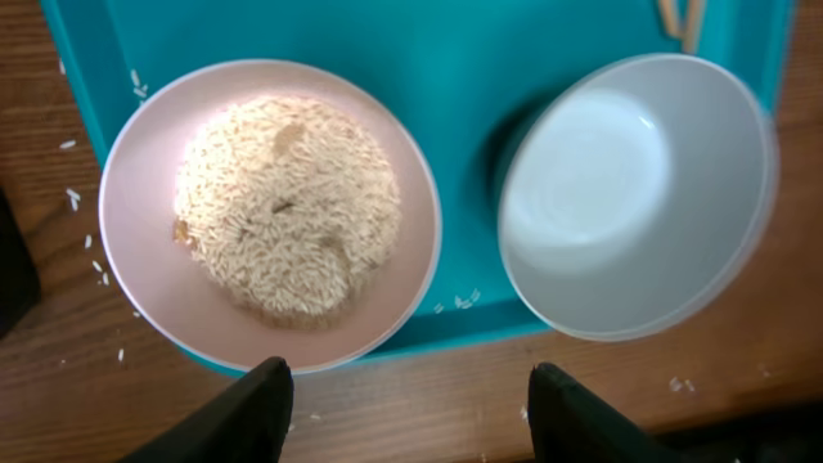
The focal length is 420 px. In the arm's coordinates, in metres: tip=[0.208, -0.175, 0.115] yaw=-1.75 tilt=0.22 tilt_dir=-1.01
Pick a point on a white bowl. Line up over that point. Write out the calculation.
White bowl: at (641, 181)
Where the gripper would land: (373, 236)
Error right in the image ≈ 0.141 m
Error up in the image ≈ 0.022 m
Image right, in the arm's axes = (cos(yaw), sin(yaw)) = (cos(-1.75), sin(-1.75)) = (-0.178, -0.984)
Image up, in the arm's axes = (-sin(yaw), cos(yaw)) = (0.984, -0.178)
Move = error right × image right + error up × image up = 0.141 × (-0.178, -0.984) + 0.022 × (0.984, -0.178) = (-0.003, -0.143) m
New position = tip + move = (0.208, -0.175) + (-0.003, -0.143) = (0.205, -0.318) m
Length of the move = √((-0.003)² + (-0.143)²) = 0.143 m
Lined up to begin with (within 0.02 m)? 0.143 ≥ 0.02, so no
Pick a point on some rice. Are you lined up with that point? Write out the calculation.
Rice: at (287, 199)
Where the gripper would land: (373, 236)
Error right in the image ≈ -0.038 m
Error up in the image ≈ 0.018 m
Image right, in the arm's axes = (cos(yaw), sin(yaw)) = (cos(-1.75), sin(-1.75)) = (-0.178, -0.984)
Image up, in the arm's axes = (-sin(yaw), cos(yaw)) = (0.984, -0.178)
Move = error right × image right + error up × image up = -0.038 × (-0.178, -0.984) + 0.018 × (0.984, -0.178) = (0.024, 0.034) m
New position = tip + move = (0.208, -0.175) + (0.024, 0.034) = (0.232, -0.141) m
Length of the move = √(0.024² + 0.034²) = 0.042 m
Lined up (within 0.02 m)? 0.042 ≥ 0.02, so no
